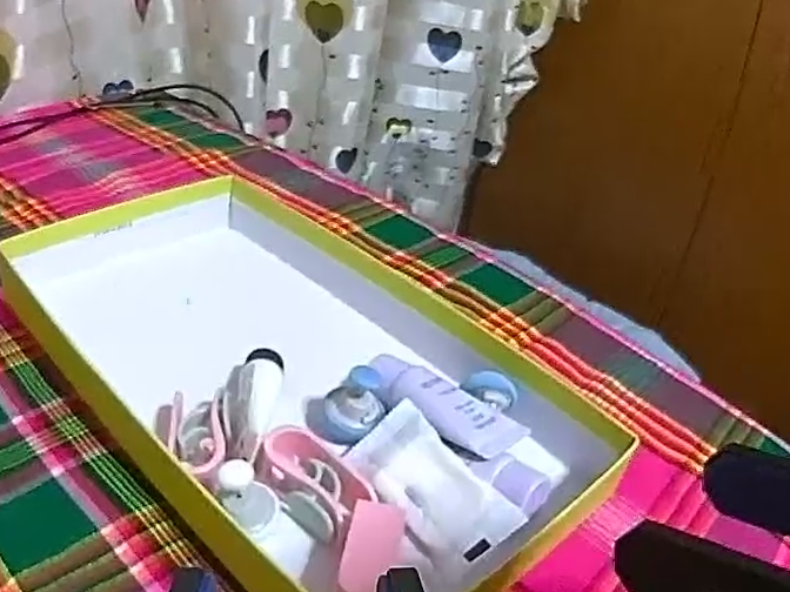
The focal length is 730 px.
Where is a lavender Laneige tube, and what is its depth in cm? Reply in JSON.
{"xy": [475, 428], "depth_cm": 27.8}
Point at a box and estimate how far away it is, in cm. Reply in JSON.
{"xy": [148, 296], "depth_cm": 36.9}
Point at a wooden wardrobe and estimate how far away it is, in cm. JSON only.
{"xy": [763, 147], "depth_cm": 81.7}
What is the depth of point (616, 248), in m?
1.072
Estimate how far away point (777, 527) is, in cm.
14.6
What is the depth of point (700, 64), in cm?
83.4
